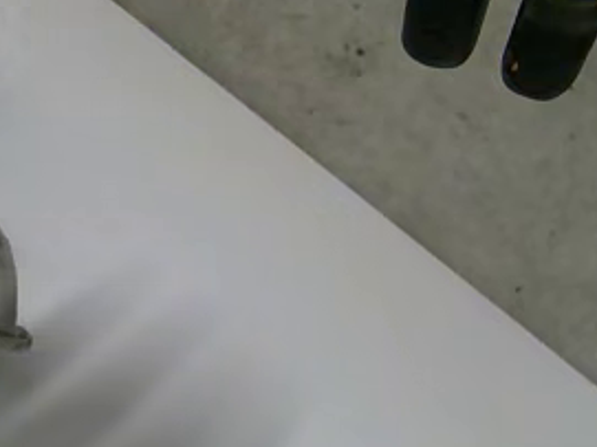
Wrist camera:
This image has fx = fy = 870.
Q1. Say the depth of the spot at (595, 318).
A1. It's 617 millimeters away.

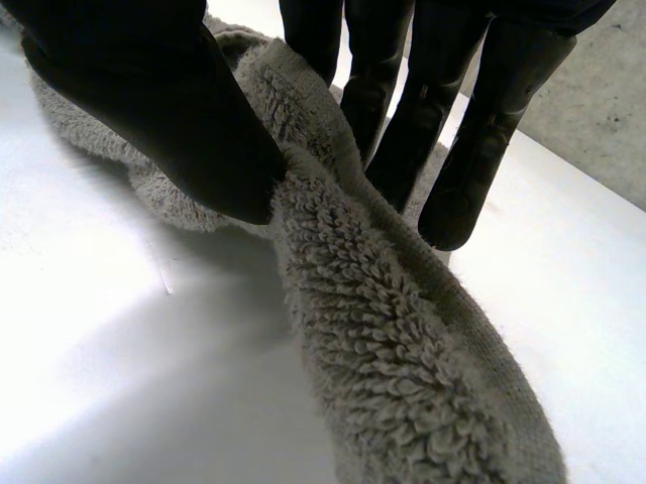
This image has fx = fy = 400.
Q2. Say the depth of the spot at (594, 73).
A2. It's 539 millimeters away.

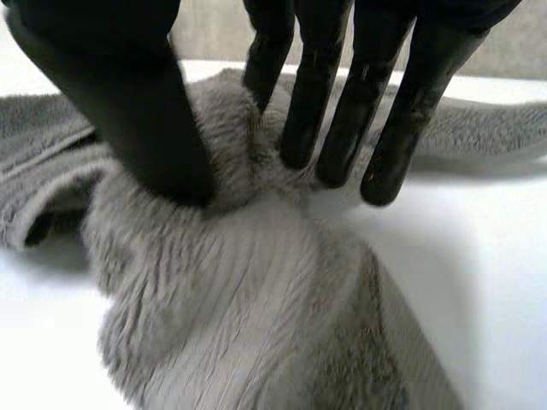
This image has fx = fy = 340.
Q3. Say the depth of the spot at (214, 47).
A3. It's 783 millimeters away.

